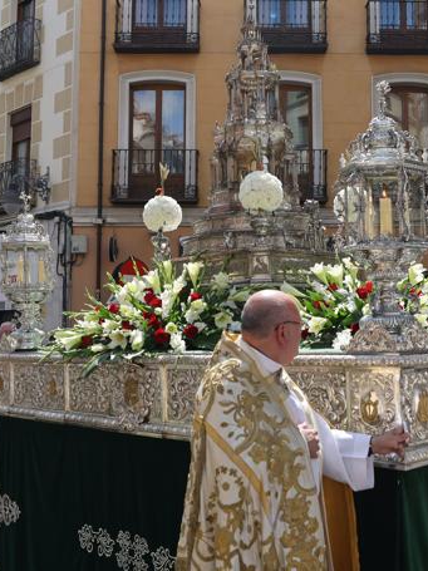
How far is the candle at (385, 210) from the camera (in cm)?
324.6
